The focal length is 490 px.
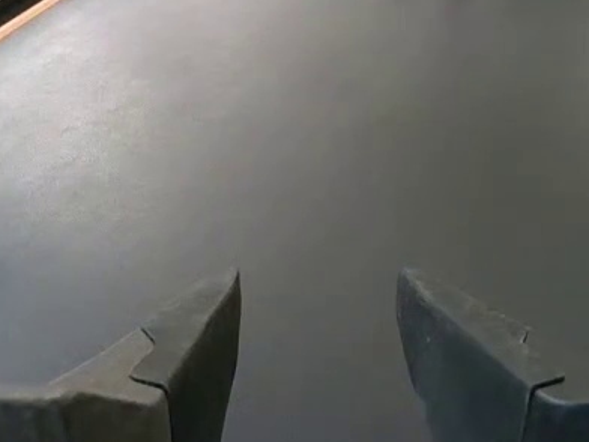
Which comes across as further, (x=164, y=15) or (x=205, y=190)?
(x=164, y=15)

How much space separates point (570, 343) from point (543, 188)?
8.0 centimetres

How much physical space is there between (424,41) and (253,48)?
11.9 centimetres

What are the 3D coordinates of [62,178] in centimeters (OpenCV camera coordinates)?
(-14.4, -2.7, 29.7)

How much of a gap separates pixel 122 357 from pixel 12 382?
19.7 cm

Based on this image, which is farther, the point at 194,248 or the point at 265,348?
the point at 194,248

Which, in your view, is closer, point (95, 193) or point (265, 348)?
point (265, 348)

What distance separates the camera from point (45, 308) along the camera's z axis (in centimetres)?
24.3

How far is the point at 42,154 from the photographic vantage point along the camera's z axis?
1.031 feet

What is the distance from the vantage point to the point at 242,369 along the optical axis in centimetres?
21.0

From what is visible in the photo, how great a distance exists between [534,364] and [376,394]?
14.0 cm

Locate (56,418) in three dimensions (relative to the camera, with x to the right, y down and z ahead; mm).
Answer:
(-17, 14, 35)

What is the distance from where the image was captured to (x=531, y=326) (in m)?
0.20

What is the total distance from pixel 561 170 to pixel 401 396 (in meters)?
0.14

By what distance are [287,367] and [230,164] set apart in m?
0.13

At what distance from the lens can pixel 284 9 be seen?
37.4 cm

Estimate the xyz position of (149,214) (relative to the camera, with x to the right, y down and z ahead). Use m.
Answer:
(-0.081, -0.004, 0.270)

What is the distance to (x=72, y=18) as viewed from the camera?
16.47 inches

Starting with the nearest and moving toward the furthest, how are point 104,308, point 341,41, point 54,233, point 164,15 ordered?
point 104,308 < point 54,233 < point 341,41 < point 164,15

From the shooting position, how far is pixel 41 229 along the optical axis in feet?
0.90

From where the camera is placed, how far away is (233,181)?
0.900 feet

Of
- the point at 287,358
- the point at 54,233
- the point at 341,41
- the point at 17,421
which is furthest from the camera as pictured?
the point at 341,41

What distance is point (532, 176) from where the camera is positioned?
0.25m
